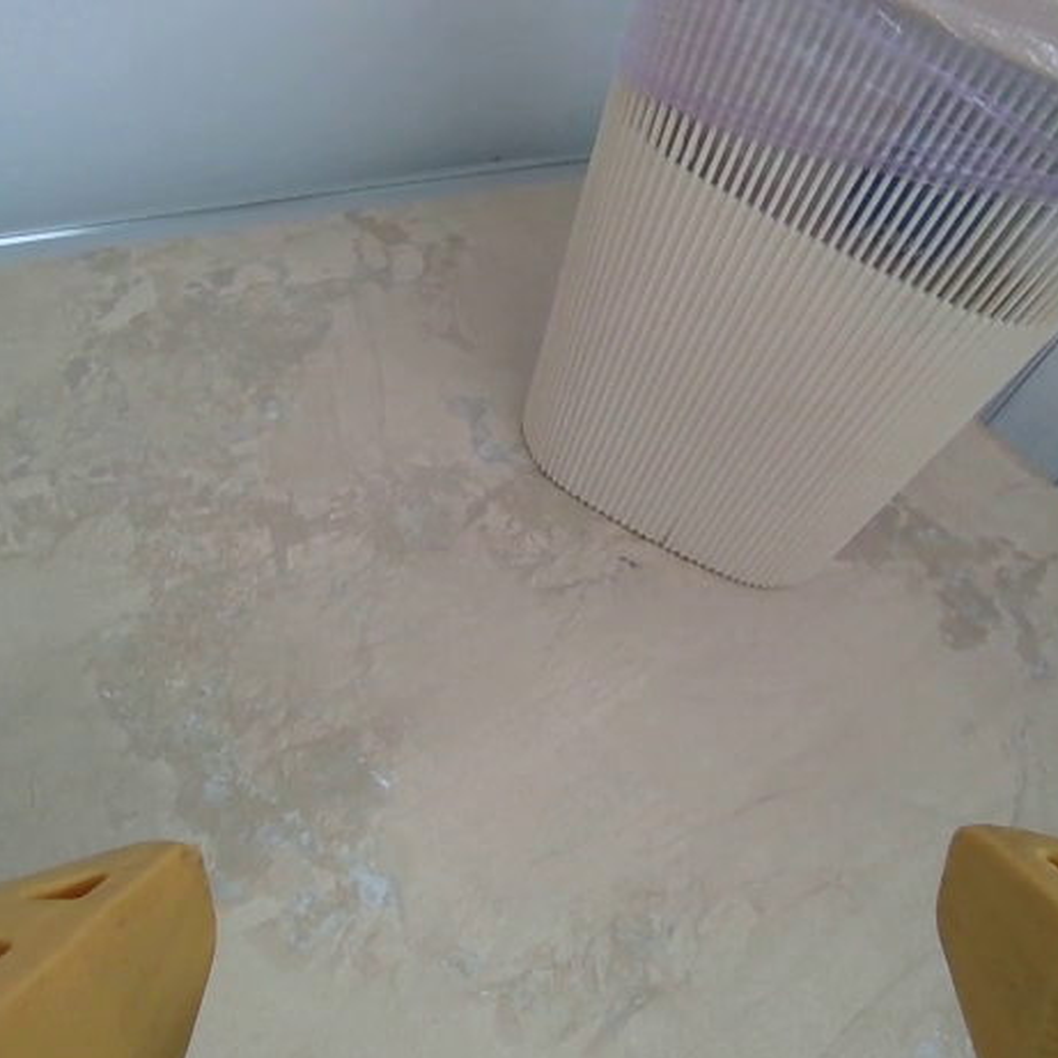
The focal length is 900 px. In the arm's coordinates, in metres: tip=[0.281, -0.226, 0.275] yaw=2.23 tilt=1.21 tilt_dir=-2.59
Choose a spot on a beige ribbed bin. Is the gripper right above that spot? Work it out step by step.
Beige ribbed bin: at (781, 322)
Where the gripper would land: below the image
Gap right in the image ≈ 0.118 m
Gap up in the image ≈ 0.281 m
Image right, in the arm's axes = (cos(yaw), sin(yaw)) = (cos(2.23), sin(2.23)) = (-0.612, 0.790)
Image up, in the arm's axes = (-sin(yaw), cos(yaw)) = (-0.790, -0.612)
Move = gap right × image right + gap up × image up = 0.118 × (-0.612, 0.790) + 0.281 × (-0.790, -0.612) = (-0.294, -0.079) m
New position = tip + move = (0.281, -0.226) + (-0.294, -0.079) = (-0.013, -0.305) m
Length of the move = √((-0.294)² + (-0.079)²) = 0.304 m
Lined up (within 0.02 m)? 0.304 ≥ 0.02, so no
